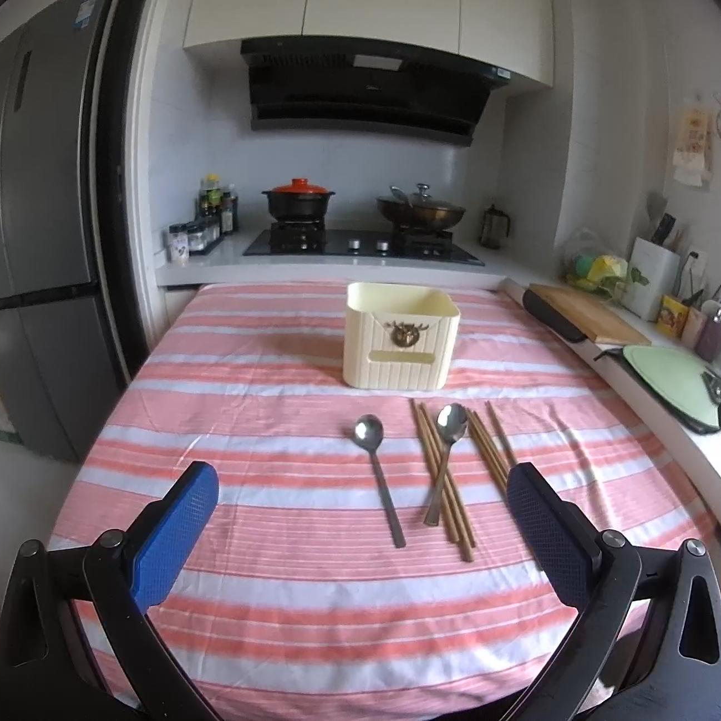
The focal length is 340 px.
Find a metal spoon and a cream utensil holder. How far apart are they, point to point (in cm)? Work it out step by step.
Metal spoon: pixel (369, 429), depth ≈ 41.7 cm
Cream utensil holder: pixel (399, 339), depth ≈ 47.0 cm
Offset in the image plane ≈ 12.3 cm
Depth offset = 47.0 - 41.7 = 5.3 cm
Distance = √(offset in the image plane² + depth offset²) = √(12.3² + 5.3²) = 13.4 cm
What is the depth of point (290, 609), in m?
0.23
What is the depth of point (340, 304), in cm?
78.3
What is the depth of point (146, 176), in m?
0.65
